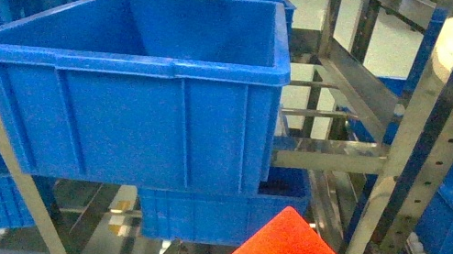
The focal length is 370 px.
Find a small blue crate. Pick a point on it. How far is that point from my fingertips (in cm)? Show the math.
Where the fingertips would meet: at (271, 252), depth: about 10.1 cm
Small blue crate: at (217, 219), depth: about 90.0 cm
Forward = object depth - fingertip depth = 90.0 - 10.1 = 79.9 cm
Right of the fingertips: about -6.2 cm
Down from the fingertips: about 10.0 cm
Straight-line distance = sqrt(forward^2 + right^2 + down^2) = sqrt(79.9^2 + (-6.2)^2 + 10.0^2) = 80.8 cm
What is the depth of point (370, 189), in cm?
67.1
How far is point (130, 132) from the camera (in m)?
0.41
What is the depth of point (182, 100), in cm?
37.9
